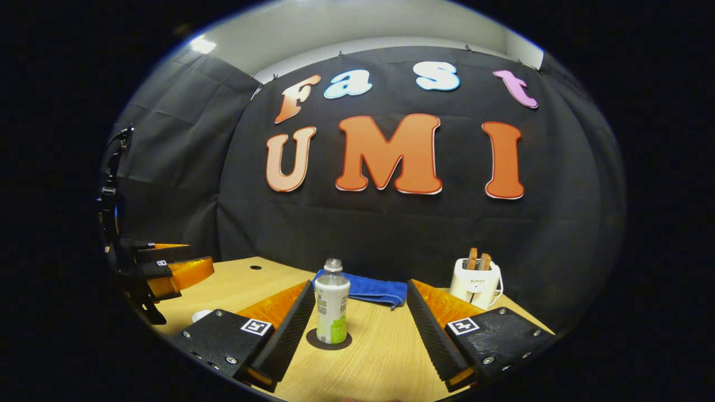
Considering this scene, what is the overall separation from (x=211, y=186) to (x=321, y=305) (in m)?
0.998

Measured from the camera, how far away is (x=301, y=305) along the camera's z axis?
3.97 inches

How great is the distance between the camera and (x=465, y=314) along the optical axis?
73 mm

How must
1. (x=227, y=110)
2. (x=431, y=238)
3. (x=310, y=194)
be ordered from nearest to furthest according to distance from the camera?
(x=431, y=238), (x=310, y=194), (x=227, y=110)

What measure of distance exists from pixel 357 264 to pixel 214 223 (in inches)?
33.29

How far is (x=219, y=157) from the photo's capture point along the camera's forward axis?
2.659ft

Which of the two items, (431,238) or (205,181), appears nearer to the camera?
(431,238)

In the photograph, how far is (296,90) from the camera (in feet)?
2.514

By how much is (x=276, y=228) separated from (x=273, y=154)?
37.3 cm

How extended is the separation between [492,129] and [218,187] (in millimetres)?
1338

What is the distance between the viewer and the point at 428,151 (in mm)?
497

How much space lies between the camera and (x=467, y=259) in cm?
44.4

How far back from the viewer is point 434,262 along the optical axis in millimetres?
498

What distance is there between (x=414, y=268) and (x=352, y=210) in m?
0.291

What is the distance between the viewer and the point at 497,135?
40.9 centimetres

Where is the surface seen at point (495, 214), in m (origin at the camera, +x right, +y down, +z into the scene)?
(0.403, 0.028, 0.420)

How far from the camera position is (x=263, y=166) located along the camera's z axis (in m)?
0.738

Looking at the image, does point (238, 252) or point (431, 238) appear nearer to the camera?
point (431, 238)

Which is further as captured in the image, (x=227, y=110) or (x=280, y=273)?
(x=227, y=110)

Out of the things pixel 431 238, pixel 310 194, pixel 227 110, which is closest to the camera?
pixel 431 238

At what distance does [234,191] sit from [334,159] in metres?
0.625

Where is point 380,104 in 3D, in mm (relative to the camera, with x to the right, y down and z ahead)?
(82, -428, 571)

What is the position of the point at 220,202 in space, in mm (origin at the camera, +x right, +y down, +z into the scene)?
(-819, -20, 845)
